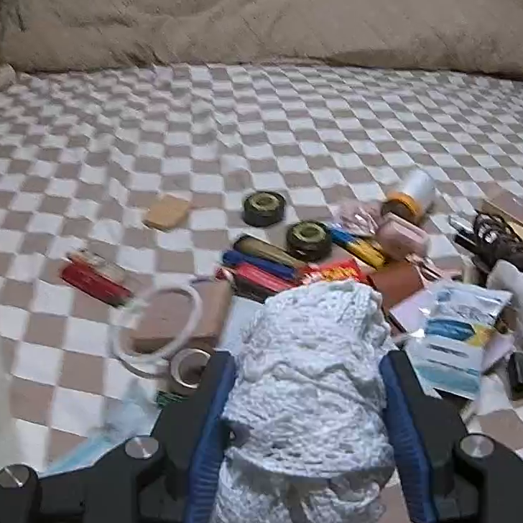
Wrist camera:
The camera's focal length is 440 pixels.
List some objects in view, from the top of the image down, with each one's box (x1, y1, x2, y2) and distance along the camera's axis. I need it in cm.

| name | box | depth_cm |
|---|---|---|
| orange white bottle | [381, 169, 436, 225] | 46.8 |
| black tape roll | [242, 191, 287, 228] | 47.8 |
| black tape roll | [286, 221, 333, 262] | 43.8 |
| blue white packet | [407, 281, 512, 399] | 31.4 |
| white cable | [110, 284, 203, 374] | 31.0 |

